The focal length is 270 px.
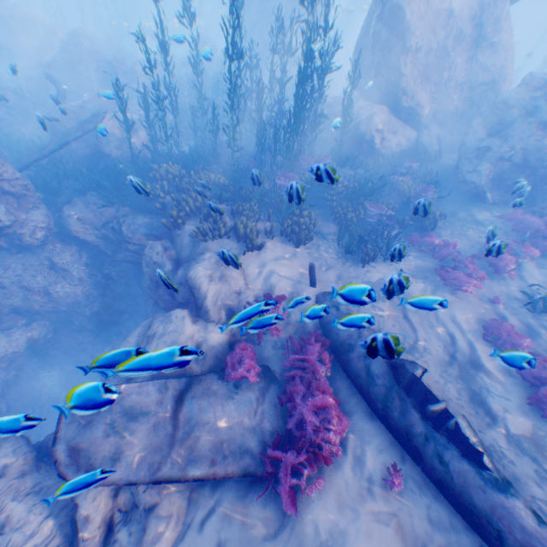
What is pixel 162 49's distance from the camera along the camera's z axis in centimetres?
1202

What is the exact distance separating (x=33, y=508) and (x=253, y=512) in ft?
14.1

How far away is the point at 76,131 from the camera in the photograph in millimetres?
12641

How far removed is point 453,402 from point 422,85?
652 inches

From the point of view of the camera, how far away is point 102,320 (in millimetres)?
13008

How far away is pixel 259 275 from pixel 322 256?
291cm

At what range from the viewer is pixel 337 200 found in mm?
12078

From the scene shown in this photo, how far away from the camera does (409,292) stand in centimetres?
938

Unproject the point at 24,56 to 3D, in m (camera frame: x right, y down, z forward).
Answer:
(-23.24, -20.21, 25.52)

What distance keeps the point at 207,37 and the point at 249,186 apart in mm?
29814

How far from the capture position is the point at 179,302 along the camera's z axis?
30.6 ft

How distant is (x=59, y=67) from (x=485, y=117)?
29.6 m

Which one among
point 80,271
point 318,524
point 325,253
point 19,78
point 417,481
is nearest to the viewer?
point 318,524

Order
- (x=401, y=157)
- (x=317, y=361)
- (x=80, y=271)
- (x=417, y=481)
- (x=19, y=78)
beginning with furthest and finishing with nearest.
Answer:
(x=19, y=78), (x=401, y=157), (x=80, y=271), (x=317, y=361), (x=417, y=481)

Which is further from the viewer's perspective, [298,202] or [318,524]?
[298,202]

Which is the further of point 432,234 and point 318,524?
point 432,234

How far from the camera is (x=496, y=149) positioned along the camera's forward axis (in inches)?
514

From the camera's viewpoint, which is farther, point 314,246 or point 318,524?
point 314,246

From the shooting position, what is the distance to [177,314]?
7688 mm

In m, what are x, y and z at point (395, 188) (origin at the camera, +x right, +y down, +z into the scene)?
(5.88, -4.10, 13.20)

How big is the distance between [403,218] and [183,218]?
8.97 m

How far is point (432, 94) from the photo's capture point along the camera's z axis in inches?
612

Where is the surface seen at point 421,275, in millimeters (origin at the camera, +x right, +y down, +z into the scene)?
(5468, 79, 10086)
